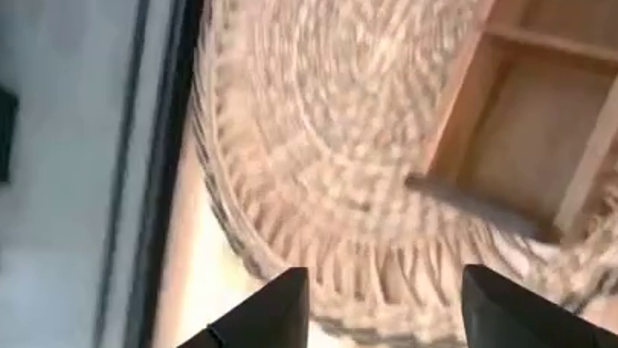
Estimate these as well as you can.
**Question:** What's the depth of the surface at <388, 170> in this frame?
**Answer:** 306 millimetres

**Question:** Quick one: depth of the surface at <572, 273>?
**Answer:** 237 millimetres

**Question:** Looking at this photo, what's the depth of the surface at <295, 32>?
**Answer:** 364 millimetres

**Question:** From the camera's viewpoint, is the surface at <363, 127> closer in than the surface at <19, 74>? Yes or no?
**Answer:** Yes

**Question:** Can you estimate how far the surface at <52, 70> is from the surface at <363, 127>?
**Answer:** 2373 millimetres

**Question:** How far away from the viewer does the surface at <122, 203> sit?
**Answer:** 1928 millimetres

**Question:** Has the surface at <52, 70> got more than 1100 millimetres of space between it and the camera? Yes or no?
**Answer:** Yes

